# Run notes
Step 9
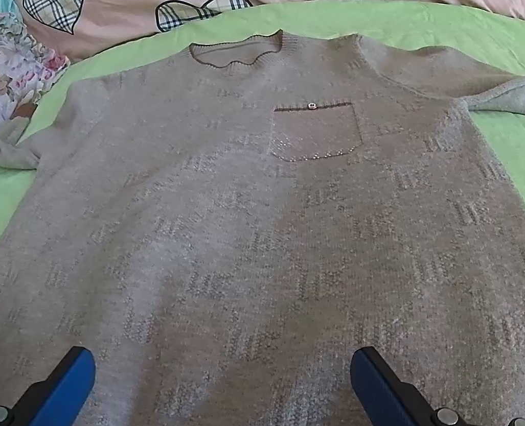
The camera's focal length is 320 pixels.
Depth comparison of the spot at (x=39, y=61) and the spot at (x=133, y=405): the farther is the spot at (x=39, y=61).
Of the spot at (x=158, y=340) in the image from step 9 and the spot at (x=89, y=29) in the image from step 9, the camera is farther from the spot at (x=89, y=29) in the image from step 9.
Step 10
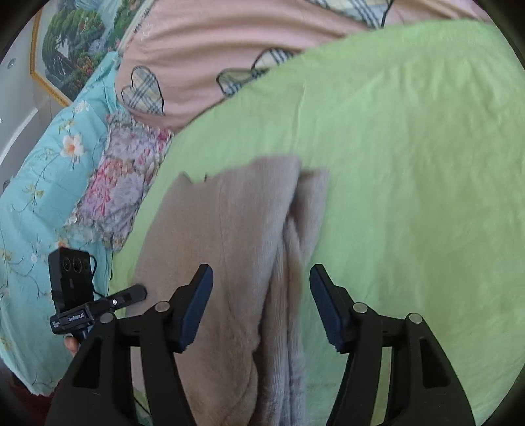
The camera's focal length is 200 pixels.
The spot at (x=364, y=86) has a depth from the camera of 8.2 in.
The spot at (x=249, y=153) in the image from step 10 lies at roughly 11.5 in from the camera.
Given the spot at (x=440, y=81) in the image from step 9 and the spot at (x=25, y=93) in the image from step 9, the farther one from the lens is the spot at (x=25, y=93) in the image from step 9.
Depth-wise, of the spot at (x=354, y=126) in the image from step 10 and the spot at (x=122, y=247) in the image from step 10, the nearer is the spot at (x=354, y=126) in the image from step 10.
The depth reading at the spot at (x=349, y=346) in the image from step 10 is 2.4 in.
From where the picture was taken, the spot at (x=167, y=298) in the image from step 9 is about 6.7 in away.
